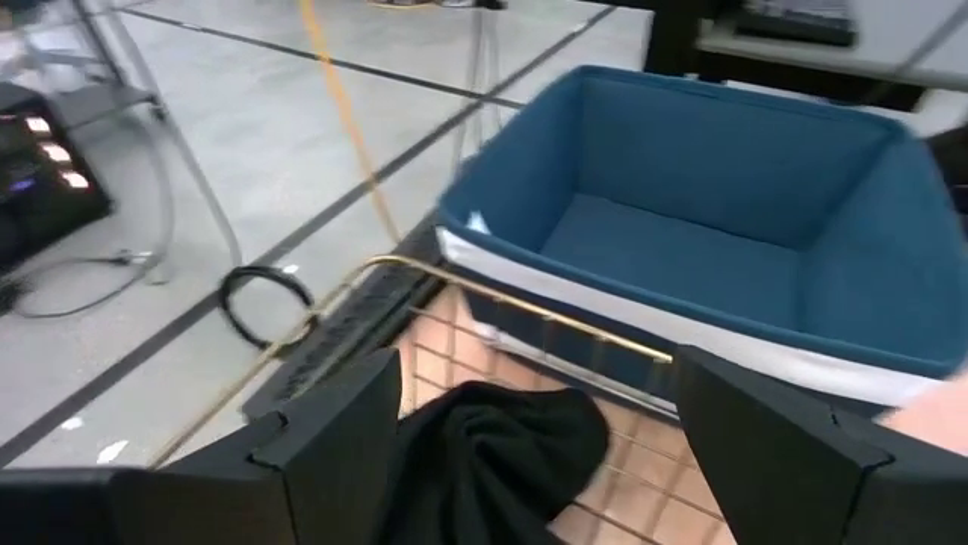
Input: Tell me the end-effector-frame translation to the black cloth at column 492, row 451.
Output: left: 0.8 cm / down: 11.3 cm / forward: 10.7 cm
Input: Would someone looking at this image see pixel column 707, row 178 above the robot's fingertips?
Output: yes
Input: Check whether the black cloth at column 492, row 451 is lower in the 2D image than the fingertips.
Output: yes
